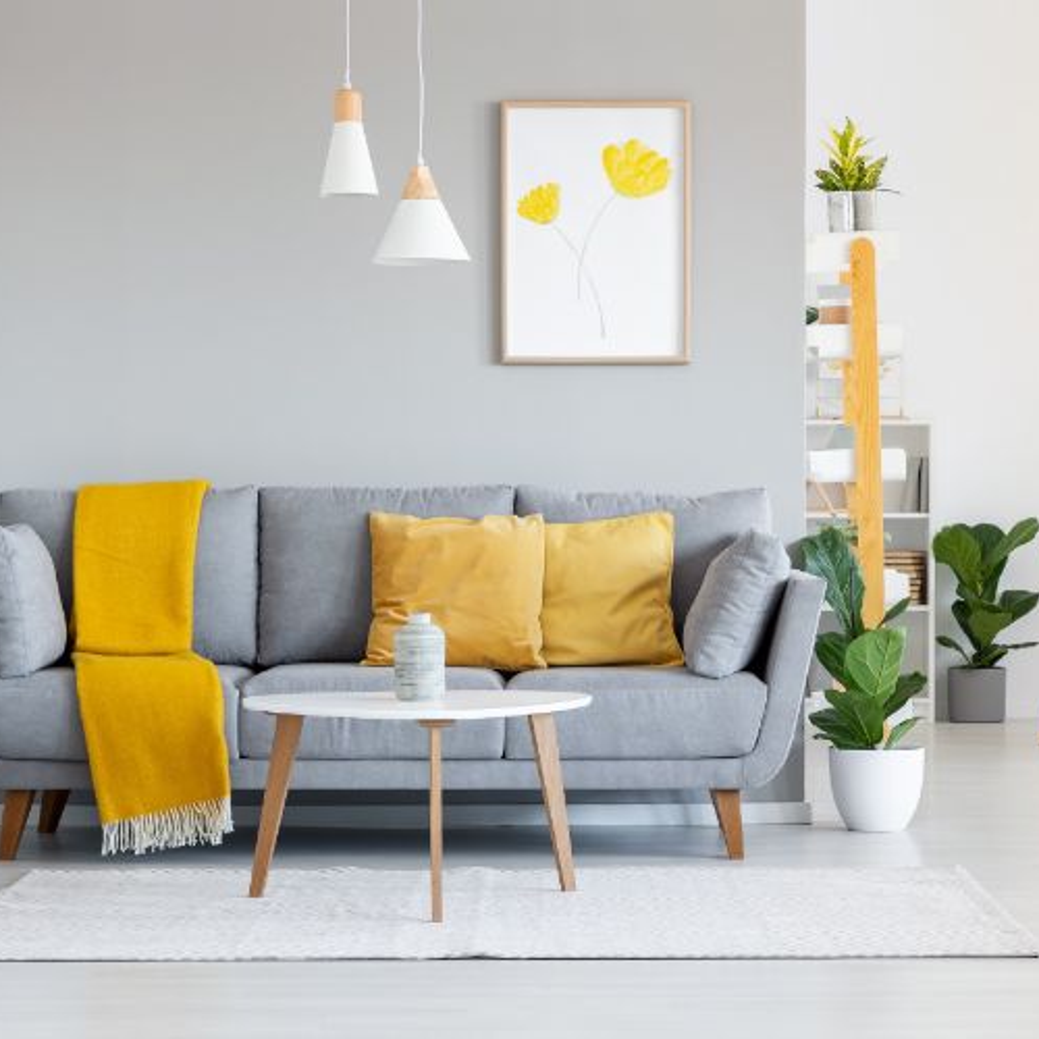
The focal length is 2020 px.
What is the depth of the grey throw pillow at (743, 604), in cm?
500.4
